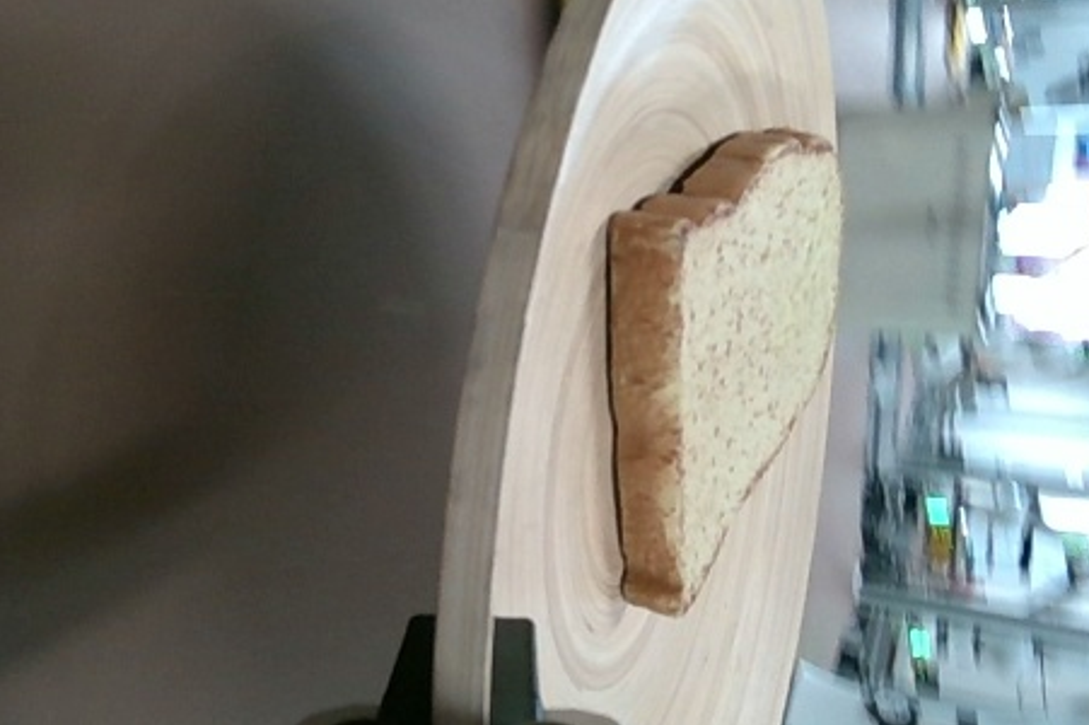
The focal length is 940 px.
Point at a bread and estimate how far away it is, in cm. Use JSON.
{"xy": [728, 366], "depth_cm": 25.7}
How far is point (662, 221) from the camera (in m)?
0.22
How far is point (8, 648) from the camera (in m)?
0.19
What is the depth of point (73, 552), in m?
0.20
